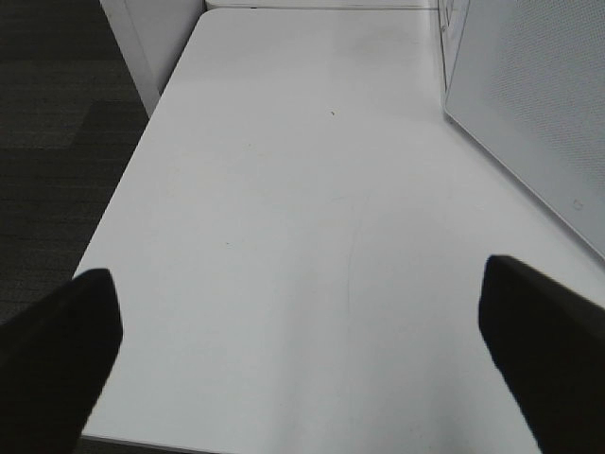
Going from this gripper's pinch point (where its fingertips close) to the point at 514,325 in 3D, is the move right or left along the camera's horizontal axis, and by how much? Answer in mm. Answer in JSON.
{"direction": "right", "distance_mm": 49}

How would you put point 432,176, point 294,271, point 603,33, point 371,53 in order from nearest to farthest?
point 603,33, point 294,271, point 432,176, point 371,53

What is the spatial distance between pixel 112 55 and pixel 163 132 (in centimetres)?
153.9

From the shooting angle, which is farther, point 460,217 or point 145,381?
point 460,217

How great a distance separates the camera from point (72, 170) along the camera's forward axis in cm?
146.2

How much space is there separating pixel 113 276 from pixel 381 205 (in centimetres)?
25.5

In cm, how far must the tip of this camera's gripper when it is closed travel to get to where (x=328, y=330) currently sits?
26.7

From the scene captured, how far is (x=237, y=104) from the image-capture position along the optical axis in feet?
1.831

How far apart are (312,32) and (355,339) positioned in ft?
1.436

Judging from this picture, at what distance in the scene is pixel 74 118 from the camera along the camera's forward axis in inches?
63.94

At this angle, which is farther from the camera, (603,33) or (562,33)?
(562,33)

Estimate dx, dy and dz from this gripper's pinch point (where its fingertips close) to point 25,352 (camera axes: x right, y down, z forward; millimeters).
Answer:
(-49, -6, -37)

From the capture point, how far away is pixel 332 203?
45.7 centimetres

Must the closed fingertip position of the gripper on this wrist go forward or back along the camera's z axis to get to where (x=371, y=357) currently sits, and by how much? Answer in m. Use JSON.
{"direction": "forward", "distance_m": 0.241}

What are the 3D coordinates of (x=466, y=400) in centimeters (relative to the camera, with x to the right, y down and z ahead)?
(11.9, 14.0, 34.0)

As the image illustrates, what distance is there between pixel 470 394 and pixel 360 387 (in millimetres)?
79

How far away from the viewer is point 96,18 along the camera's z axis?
204.6cm

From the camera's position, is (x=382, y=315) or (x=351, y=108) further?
(x=351, y=108)

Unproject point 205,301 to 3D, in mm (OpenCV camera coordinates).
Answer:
(-81, 81, 400)

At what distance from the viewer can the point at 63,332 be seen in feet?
0.314

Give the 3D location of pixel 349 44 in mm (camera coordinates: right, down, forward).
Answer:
(64, -213, 620)

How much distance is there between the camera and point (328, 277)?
40.7 centimetres

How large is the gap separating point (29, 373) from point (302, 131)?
45.6 cm

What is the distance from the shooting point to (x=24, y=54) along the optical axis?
1.902m

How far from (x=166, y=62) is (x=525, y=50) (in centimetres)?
42.3

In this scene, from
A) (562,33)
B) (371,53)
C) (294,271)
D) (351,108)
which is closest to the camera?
(562,33)

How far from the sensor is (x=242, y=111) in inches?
21.66
